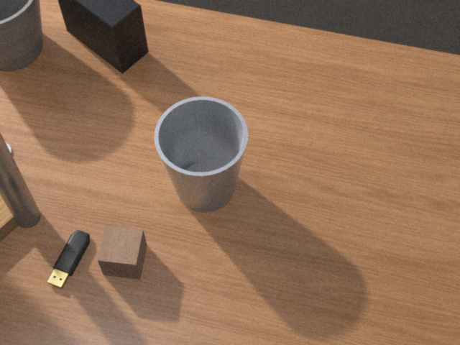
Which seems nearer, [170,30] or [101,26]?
[101,26]

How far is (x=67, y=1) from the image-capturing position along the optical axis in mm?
673

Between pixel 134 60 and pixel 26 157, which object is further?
pixel 134 60

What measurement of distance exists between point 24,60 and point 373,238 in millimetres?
342

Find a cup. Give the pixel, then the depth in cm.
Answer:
(202,149), 63.5 cm

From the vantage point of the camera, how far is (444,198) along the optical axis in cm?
63.3

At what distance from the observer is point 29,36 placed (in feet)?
2.201

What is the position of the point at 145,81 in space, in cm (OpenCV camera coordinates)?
(-7.5, -8.1, 69.4)

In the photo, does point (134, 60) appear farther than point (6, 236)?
Yes

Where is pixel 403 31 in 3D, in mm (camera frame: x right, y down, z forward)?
(244, -197, 1095)

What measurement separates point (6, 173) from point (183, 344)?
0.178 metres

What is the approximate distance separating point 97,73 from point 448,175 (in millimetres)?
317

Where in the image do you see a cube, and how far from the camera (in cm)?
[122, 252], 58.1 cm

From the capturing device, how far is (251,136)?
0.664m

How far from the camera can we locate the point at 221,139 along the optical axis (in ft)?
2.029

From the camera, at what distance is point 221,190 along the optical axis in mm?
594

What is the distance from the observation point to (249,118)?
67.3cm

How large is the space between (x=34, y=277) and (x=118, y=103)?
0.171 meters

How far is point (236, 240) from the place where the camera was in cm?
61.7
